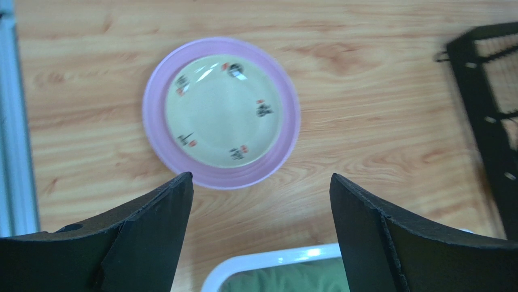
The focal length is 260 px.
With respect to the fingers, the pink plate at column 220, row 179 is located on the left.
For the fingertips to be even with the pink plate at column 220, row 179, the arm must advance 0.099 metres.
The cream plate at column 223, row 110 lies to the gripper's left.
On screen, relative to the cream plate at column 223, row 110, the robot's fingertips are lower.
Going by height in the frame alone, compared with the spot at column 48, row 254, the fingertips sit higher.
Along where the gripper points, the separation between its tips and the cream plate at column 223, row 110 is 0.186 metres.
